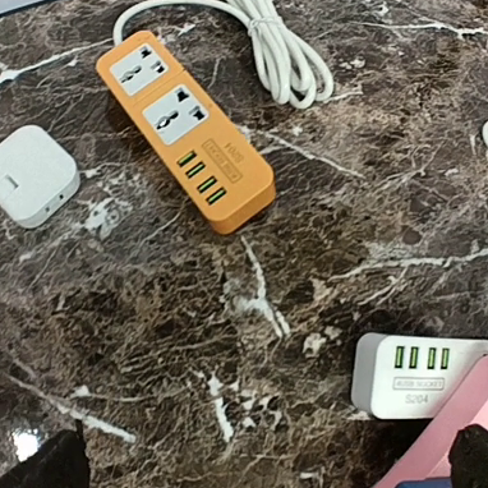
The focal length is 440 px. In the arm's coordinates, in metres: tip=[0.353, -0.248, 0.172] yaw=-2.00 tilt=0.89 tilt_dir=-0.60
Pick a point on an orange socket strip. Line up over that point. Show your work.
Orange socket strip: pixel (222, 174)
Spot straight below the gripper: (217, 440)
Error right in the picture ≈ -0.004 m
Error up in the picture ≈ 0.153 m
Picture right, in the arm's axes = (cos(yaw), sin(yaw)) = (cos(-2.00), sin(-2.00)) = (-0.416, -0.909)
Picture up, in the arm's axes = (-sin(yaw), cos(yaw)) = (0.909, -0.416)
Move = error right · picture right + error up · picture up = -0.004 · (-0.416, -0.909) + 0.153 · (0.909, -0.416) = (0.141, -0.060) m
New position = tip + move = (0.353, -0.248) + (0.141, -0.060) = (0.494, -0.308) m
Distance to move = √(0.141² + (-0.060)²) = 0.153 m
Already lined up (within 0.02 m)? 0.153 ≥ 0.02, so no
